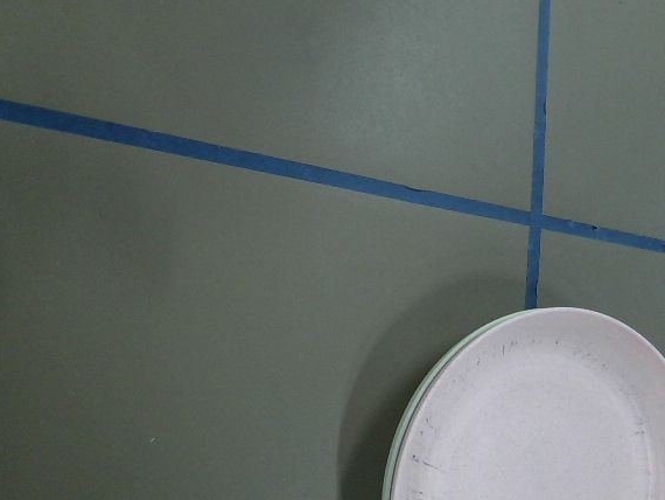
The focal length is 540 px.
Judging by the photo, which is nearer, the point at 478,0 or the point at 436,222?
the point at 436,222

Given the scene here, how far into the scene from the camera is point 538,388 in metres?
0.338

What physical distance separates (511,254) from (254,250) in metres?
0.173

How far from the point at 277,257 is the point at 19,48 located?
16.8 centimetres

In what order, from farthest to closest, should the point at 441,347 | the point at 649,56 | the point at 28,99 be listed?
the point at 649,56, the point at 441,347, the point at 28,99

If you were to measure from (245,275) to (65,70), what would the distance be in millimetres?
140

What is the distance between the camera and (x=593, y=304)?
0.383m

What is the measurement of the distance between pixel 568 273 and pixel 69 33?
0.341m

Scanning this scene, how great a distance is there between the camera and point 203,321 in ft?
0.962

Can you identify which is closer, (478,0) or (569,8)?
(478,0)

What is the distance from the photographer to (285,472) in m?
0.298

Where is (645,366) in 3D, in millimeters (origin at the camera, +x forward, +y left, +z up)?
(347, -203, -75)

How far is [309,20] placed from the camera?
1.081 feet

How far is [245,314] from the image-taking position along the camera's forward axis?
0.301m

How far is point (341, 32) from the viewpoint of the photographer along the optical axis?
33.6 centimetres

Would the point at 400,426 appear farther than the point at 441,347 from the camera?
No

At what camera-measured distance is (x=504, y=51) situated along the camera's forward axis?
1.234 ft

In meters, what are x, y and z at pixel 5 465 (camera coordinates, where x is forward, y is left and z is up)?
(0.255, 0.155, -0.102)

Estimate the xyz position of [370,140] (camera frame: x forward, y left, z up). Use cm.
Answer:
(33.6, -2.3, 6.7)

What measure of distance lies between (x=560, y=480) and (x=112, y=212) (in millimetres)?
311

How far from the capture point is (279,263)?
0.310 metres

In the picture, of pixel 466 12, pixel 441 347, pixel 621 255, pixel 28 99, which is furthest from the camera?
pixel 621 255

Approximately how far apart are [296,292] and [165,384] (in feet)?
0.282
